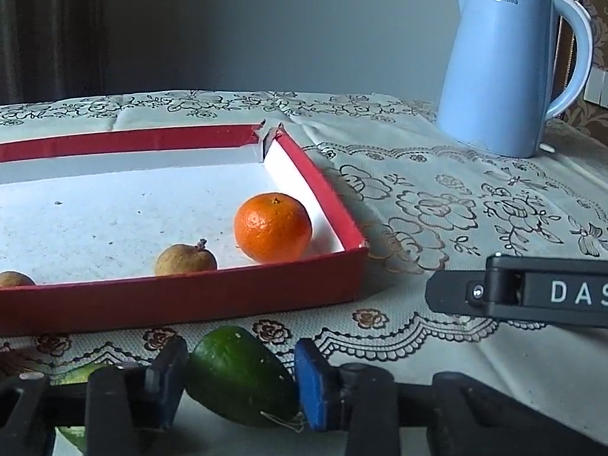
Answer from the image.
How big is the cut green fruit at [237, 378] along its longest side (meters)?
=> 0.042 m
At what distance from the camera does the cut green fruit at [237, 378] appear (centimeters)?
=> 14.0 cm
